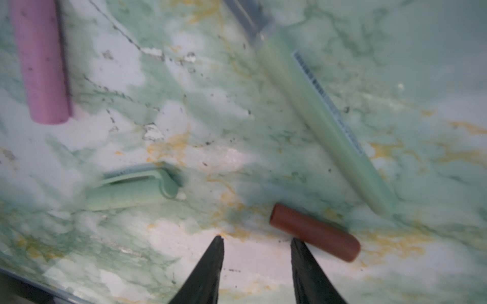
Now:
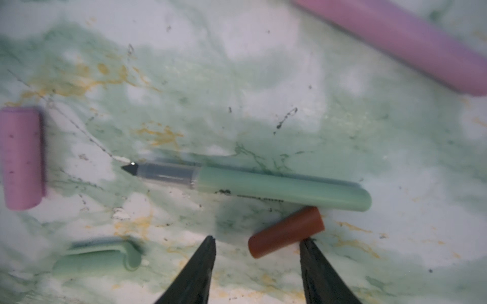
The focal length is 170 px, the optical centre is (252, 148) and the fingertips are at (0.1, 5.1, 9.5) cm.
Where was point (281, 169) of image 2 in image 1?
[372, 37]
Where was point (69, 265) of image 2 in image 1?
[102, 193]
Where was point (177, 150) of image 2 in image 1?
[222, 26]
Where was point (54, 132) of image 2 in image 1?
[73, 22]
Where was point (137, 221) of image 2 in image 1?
[172, 140]
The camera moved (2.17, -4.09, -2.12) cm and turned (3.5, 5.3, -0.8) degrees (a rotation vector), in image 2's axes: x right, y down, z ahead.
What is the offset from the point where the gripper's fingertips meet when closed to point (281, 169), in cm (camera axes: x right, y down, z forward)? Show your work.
Same point in image 1: (372, 37)
Lens distortion: small
Without the rotation = (372, 37) rotated by (-3.5, -5.3, 0.8) degrees = (347, 58)
Disparity in y = 58 - 169 = -111 px
Pixels from centre = 58 - 148 = -90 px
Depth = (focal length * move down - pixels from centre * move ahead) / disparity = (170 * (-4.09) - (-90) * (-2.12)) / (-111) = (-695.3 - 190.8) / (-111) = -886.1 / (-111) = 8.0 cm
Right of the camera = (x - centre x) * depth / focal length = (281 - 252) * 8.0 / 170 = 1.4 cm
Down from the camera = (y - centre y) * depth / focal length = (169 - 148) * 8.0 / 170 = 1.0 cm
From the fingertips = (right, down, depth) - fingertips = (1.4, 1.0, 8.0) - (0.1, 5.1, 9.5) = (1.3, -4.1, -1.5) cm
Between the fingers? no
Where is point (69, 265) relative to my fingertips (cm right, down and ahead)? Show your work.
Same point in image 1: (102, 193)
Lens distortion: small, but non-square pixels can throw off triangulation
Depth ~ 10.9 cm
Right of the camera ~ -11.8 cm
Down from the camera ~ 7.0 cm
From the fingertips = (right, down, depth) - fingertips = (-11.8, 7.0, 10.9) - (0.1, 5.1, 9.5) = (-11.9, 1.9, 1.4) cm
Between the fingers? no
